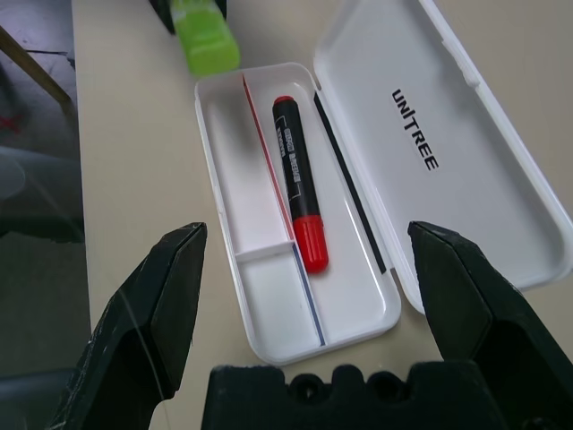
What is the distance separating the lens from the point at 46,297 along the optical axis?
0.922 m

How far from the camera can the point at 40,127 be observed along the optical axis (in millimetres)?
1096

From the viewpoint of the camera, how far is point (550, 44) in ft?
1.021

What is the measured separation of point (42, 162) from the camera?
0.394 meters

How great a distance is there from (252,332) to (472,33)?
316 mm

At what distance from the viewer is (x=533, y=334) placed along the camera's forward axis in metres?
0.071

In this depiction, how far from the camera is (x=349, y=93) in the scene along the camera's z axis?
237 mm

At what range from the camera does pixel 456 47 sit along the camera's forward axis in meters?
0.165

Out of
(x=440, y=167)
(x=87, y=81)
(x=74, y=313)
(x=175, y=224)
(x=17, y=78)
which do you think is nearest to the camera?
(x=440, y=167)

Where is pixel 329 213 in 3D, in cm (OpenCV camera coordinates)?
(3.2, -0.1, 22.6)

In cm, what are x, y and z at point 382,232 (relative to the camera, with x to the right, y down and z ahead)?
(6.2, 1.1, 21.2)

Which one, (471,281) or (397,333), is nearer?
(471,281)

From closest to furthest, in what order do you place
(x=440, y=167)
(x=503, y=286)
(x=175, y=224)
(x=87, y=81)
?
(x=503, y=286) < (x=440, y=167) < (x=175, y=224) < (x=87, y=81)

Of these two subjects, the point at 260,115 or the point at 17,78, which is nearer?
the point at 260,115

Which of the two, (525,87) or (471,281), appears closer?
(471,281)

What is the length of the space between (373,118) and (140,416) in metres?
0.199

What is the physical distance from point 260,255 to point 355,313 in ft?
0.212

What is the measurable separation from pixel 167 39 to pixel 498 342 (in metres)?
0.300

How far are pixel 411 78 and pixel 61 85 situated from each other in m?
1.317

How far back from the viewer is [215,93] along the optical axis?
0.261m

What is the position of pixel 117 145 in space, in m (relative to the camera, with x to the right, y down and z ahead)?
(-0.111, -0.047, 0.240)

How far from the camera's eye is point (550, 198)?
5.27 inches
